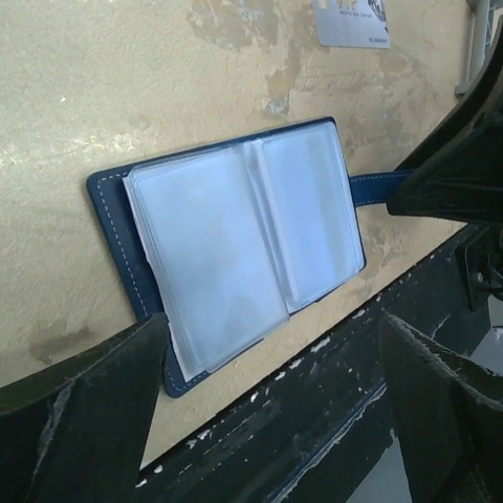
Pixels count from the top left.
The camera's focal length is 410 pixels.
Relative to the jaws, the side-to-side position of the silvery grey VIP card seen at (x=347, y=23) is 4.5 centimeters right.
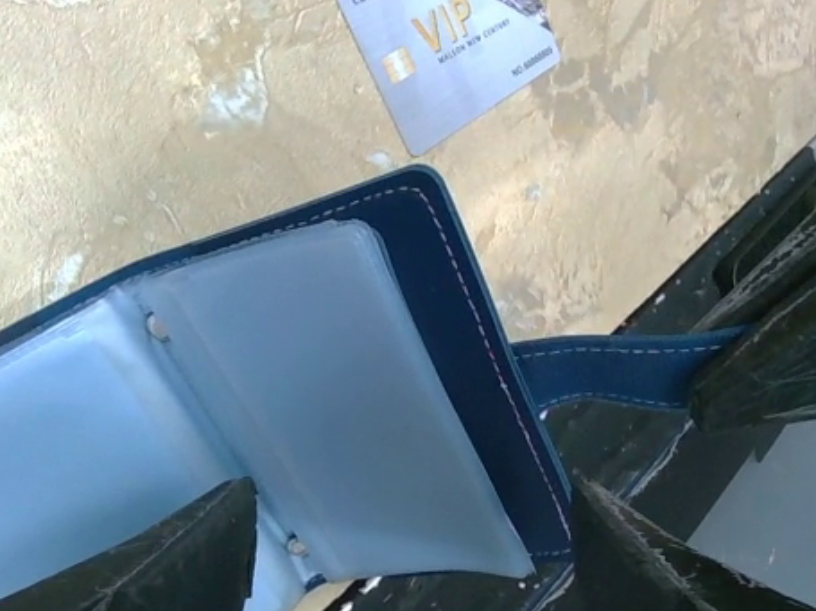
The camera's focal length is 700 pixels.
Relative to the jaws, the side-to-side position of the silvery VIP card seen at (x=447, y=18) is 0.9 centimeters right.
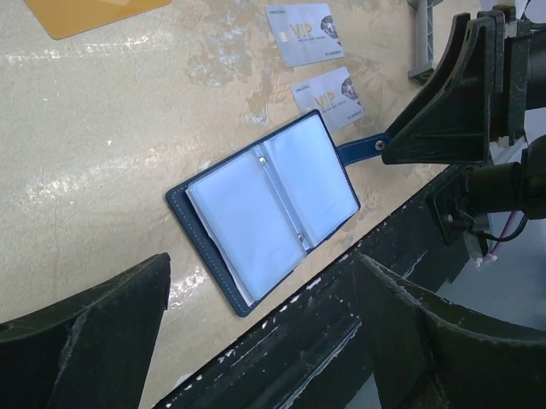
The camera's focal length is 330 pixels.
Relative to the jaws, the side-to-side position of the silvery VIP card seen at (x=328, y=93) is 5.8 centimeters right.
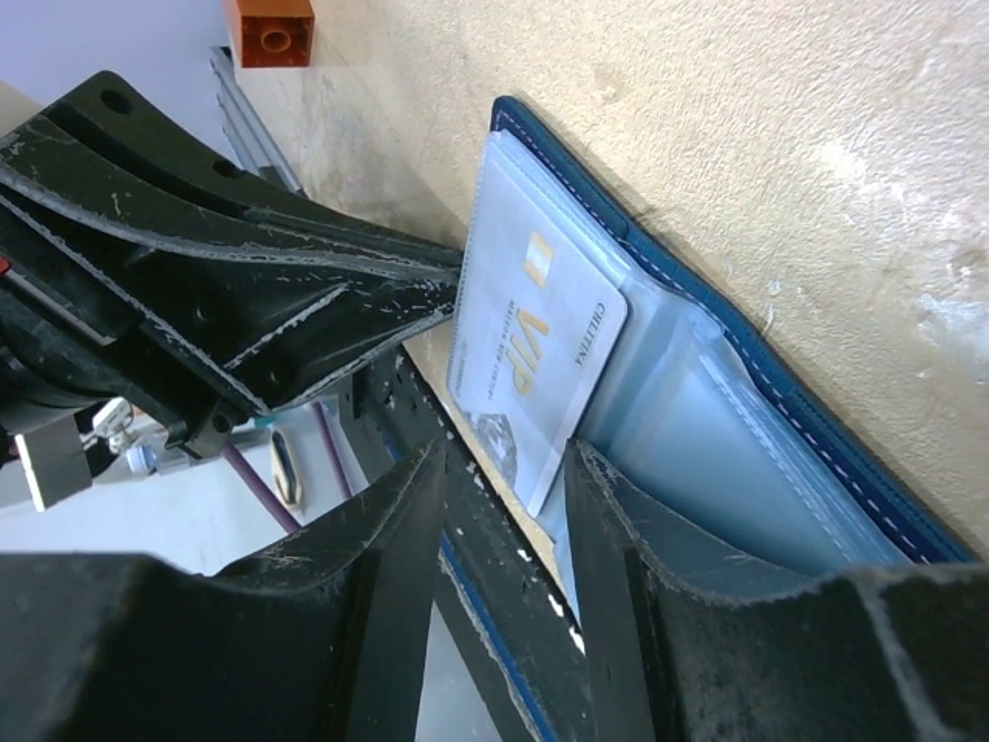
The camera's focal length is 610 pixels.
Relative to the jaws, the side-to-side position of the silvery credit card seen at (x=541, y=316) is 0.9 centimeters right.
